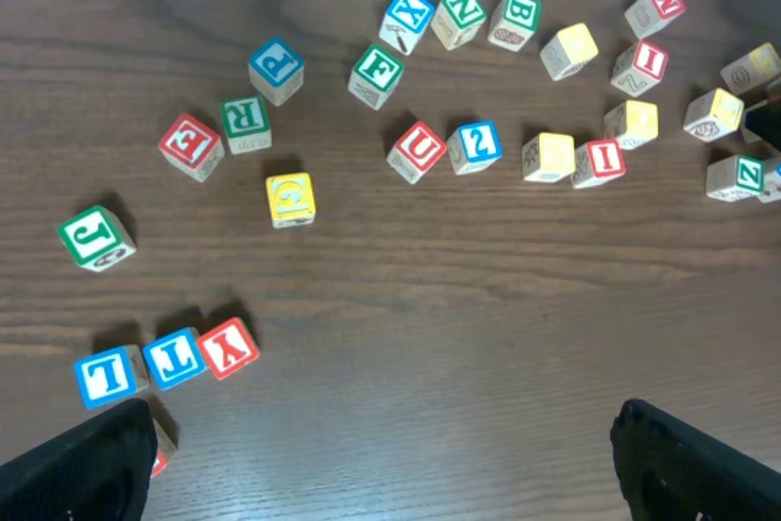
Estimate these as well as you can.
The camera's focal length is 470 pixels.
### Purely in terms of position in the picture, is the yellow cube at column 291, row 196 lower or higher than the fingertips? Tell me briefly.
In the picture, the yellow cube at column 291, row 196 appears higher than the fingertips.

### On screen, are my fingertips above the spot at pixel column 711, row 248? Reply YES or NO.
NO.

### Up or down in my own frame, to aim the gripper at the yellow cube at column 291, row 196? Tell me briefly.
Go down.

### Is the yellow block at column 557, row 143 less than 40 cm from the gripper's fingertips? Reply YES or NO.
YES

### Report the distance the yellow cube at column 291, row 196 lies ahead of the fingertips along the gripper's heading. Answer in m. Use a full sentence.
The axial distance from the jaws to the yellow cube at column 291, row 196 is 0.238 m.

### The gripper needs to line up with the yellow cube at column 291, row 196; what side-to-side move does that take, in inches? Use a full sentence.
The arm's lateral step to align the jaws with the yellow cube at column 291, row 196 is 2.4 in to the left.

